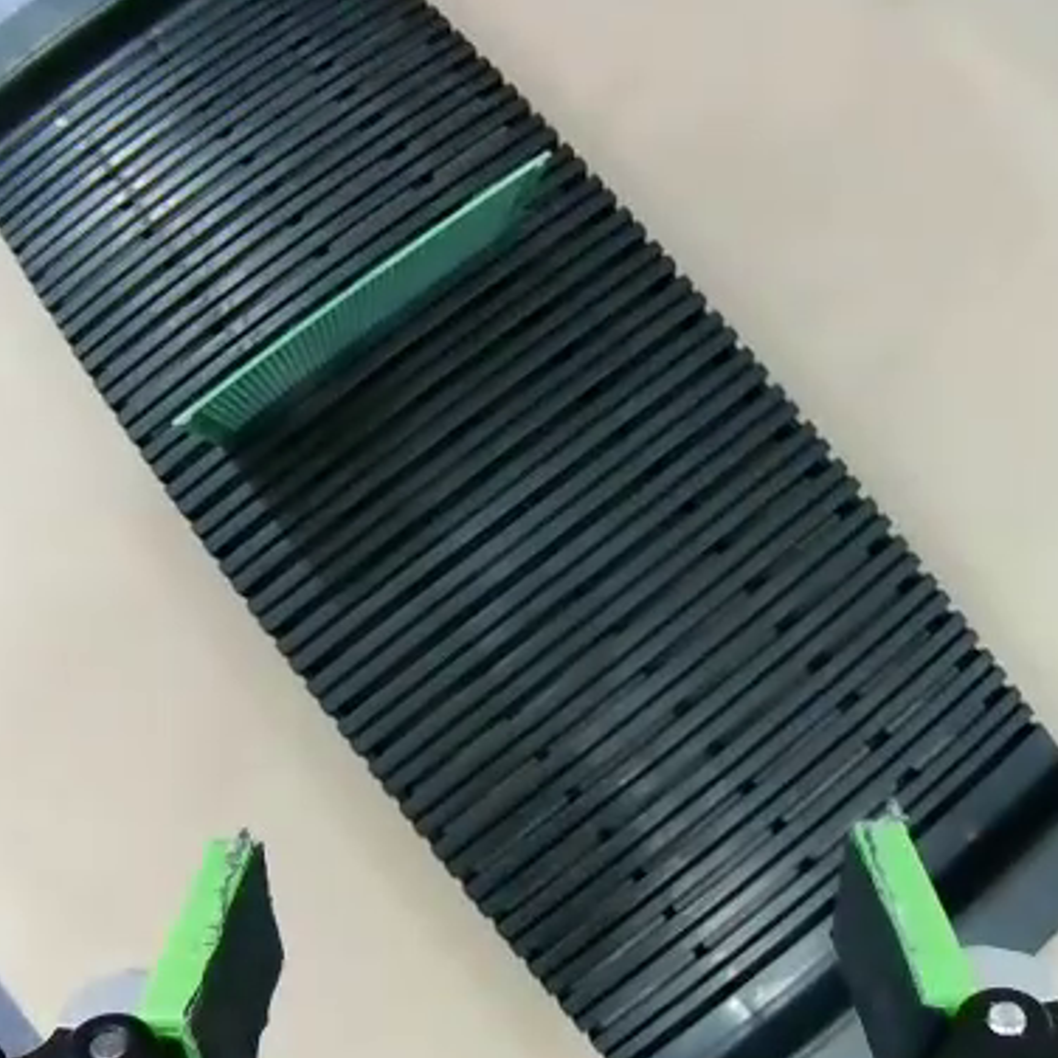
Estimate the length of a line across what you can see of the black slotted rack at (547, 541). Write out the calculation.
Physical size: about 17.7 cm
Opposite edges: (298, 672), (723, 324)
Size in the image = sqrt((723 - 298)^2 + (672 - 324)^2) = 549 px
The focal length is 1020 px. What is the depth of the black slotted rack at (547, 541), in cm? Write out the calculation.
Distance from the camera = focal length * physical size / size in the image = 1020 * 17.7 / 549 = 32.9 cm
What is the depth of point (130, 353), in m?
0.318
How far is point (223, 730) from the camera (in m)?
0.320
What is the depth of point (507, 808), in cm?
30.3
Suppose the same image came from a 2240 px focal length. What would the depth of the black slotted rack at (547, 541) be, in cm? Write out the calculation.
Distance from the camera = focal length * physical size / size in the image = 2240 * 17.7 / 549 = 72.2 cm
